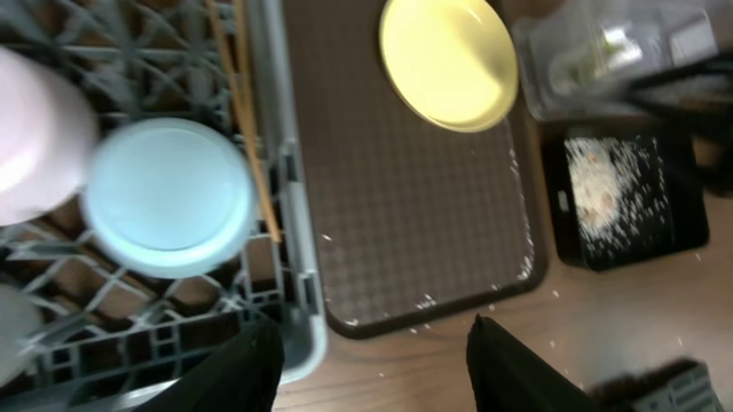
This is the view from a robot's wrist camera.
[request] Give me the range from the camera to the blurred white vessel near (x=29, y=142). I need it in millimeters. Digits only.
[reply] 214
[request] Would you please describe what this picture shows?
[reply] A blurry view from above shows a dish rack holding a light blue dish and other items, beside a dark tray with a yellow dish on it, with a clear container and a black container holding something pale nearby, and dark gripper fingers at the bottom edge.
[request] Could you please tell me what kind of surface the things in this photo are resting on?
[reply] They are resting on a brown, wooden-looking surface.
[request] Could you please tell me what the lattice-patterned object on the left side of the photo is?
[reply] A dish rack or basket
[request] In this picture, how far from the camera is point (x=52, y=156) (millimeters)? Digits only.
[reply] 225
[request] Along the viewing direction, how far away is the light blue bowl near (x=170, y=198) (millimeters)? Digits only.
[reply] 236
